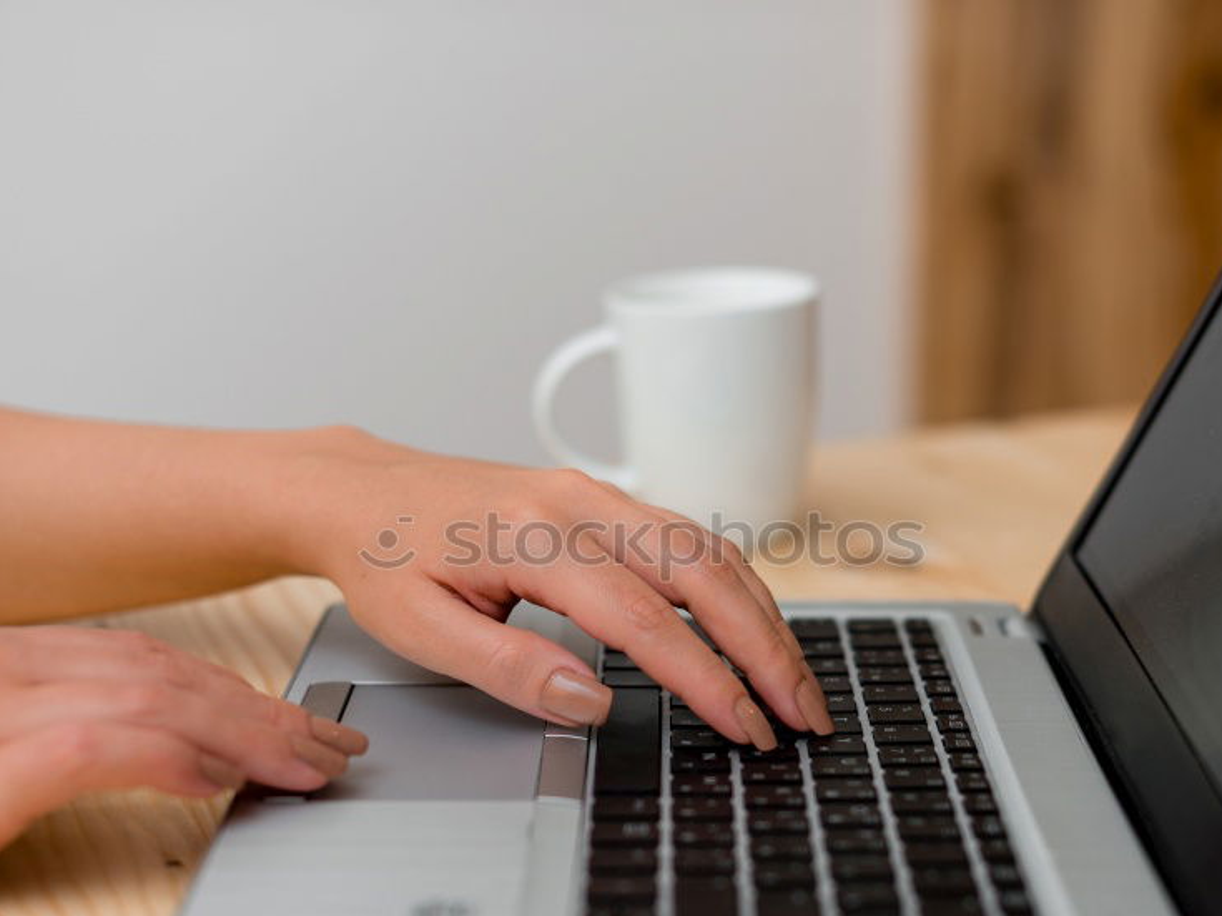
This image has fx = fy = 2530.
How far is the white ceramic mug located at (x=702, y=389) to the mug handle located at (x=547, y=404)? A rough figure will do. Tell me briefly.
roughly 9 cm
Not the length, the width: how wide is the white ceramic mug located at (x=702, y=389)? A rough figure will do. Tell me briefly.
Roughly 10 cm.
Depth-wise, the laptop keyboard located at (x=805, y=832) or the mug handle located at (x=547, y=404): which comes first? Answer in a sentence.
The laptop keyboard is the nearer one.
